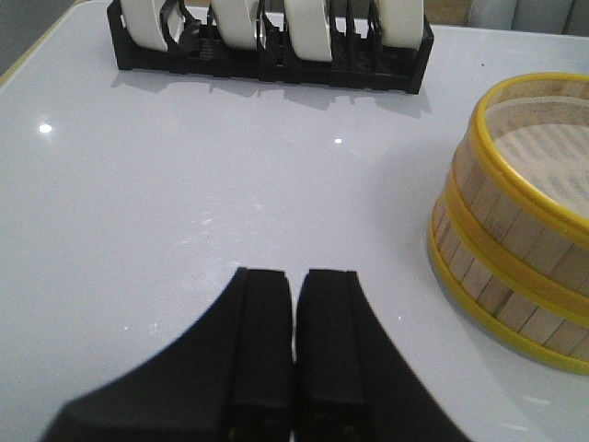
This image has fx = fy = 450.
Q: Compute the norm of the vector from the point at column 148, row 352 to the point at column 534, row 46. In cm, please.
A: 73.6 cm
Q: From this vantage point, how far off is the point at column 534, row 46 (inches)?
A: 29.1 in
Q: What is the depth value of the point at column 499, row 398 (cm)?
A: 32.0 cm
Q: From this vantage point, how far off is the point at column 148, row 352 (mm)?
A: 325 mm
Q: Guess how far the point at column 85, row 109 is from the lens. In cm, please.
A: 52.8 cm
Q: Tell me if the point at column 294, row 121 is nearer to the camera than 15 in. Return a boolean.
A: False
